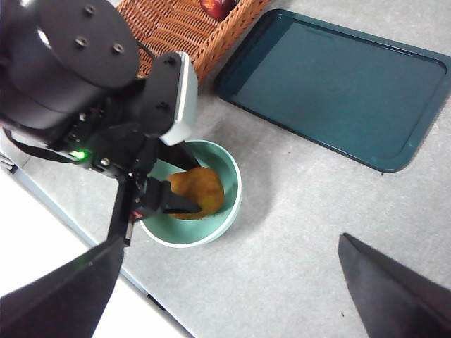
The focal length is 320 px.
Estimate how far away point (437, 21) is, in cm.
39.8
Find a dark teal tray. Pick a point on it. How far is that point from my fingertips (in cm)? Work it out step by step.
Where the fingertips would meet: at (233, 244), depth: about 12.3 cm
Dark teal tray: at (331, 84), depth: about 40.0 cm
Ahead = object depth - fingertip depth = 40.0 - 12.3 = 27.7 cm
Right of the fingertips: about 12.5 cm
Down from the fingertips: about -13.4 cm
Straight-line distance = sqrt(ahead^2 + right^2 + down^2) = sqrt(27.7^2 + 12.5^2 + (-13.4)^2) = 33.2 cm
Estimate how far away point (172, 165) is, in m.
0.379
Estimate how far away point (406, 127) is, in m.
0.353
